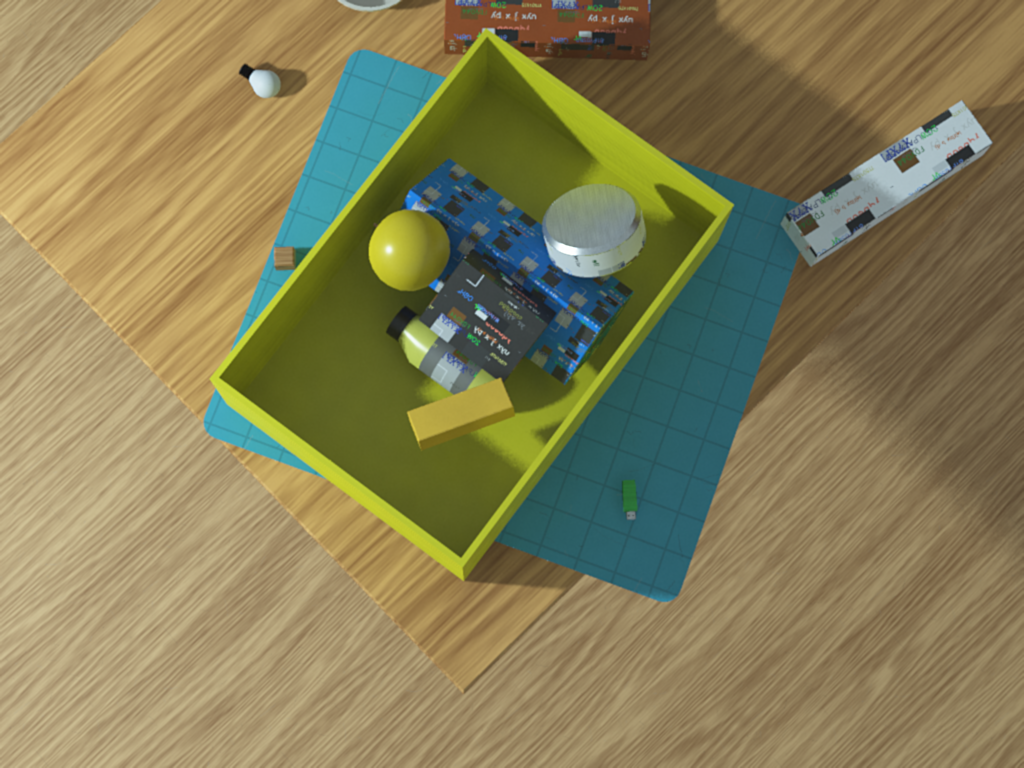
[request] Would the bulb @ (x=261, y=81) be more than 3 metres from the camera in this shot? Yes or no?
[reply] no
[request] Which is farther from the spot the photo was taken from, point (x=10, y=550) or the can @ (x=594, y=230)? Answer in a sentence.
[reply] Between point (x=10, y=550) and the can @ (x=594, y=230), the one lying at greater depth is point (x=10, y=550).
[request] From the camera's point of view, how much farther is point (x=53, y=537) than the cube @ (x=284, y=258)? Answer in a sentence.
[reply] Point (x=53, y=537) is more remote from the camera than the cube @ (x=284, y=258) by 0.75 metres.
[request] Assess if point (x=801, y=381) is at a larger distance from the camera than point (x=473, y=551). Yes or no?
[reply] yes
[request] Farther one, the plug @ (x=629, y=499) or point (x=967, y=351)? Answer in a sentence.
[reply] In this photo, of the plug @ (x=629, y=499) and point (x=967, y=351), the more distant one is point (x=967, y=351).
[request] If I drew a straight line from the bulb @ (x=261, y=81) to the plug @ (x=629, y=499), how long would it be? Answer in a sentence.
[reply] The direct distance between the bulb @ (x=261, y=81) and the plug @ (x=629, y=499) works out to 0.50 metres.
[request] How far from the can @ (x=594, y=230) is the cube @ (x=284, y=258)? Answer in a sentence.
[reply] The can @ (x=594, y=230) lies at a distance from the cube @ (x=284, y=258) of about 0.29 metres.
